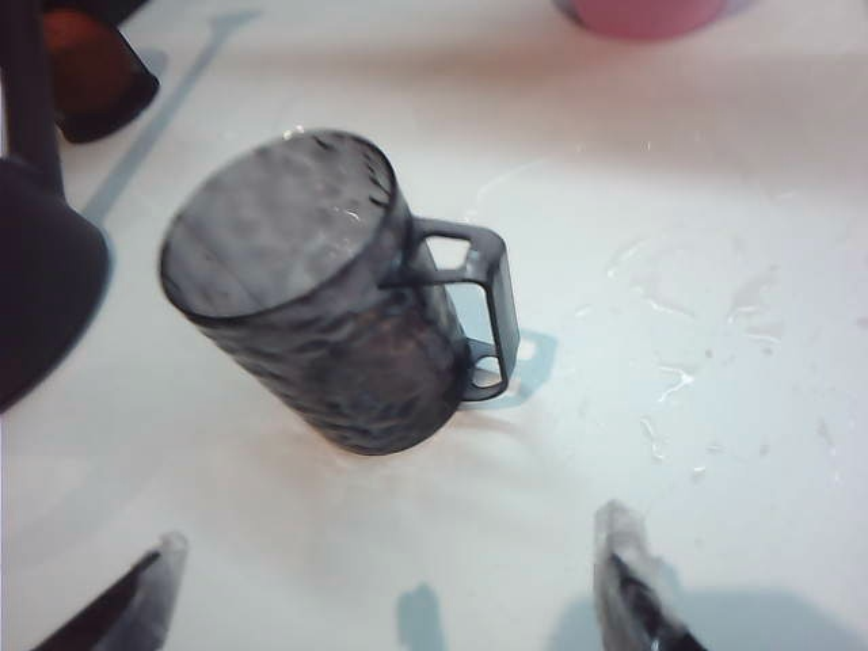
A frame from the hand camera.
Prompt: Quick sanity check: is the cup located at (330, 318) closer than 34 millimeters to the end effector tips? (yes/no)
Response: No.

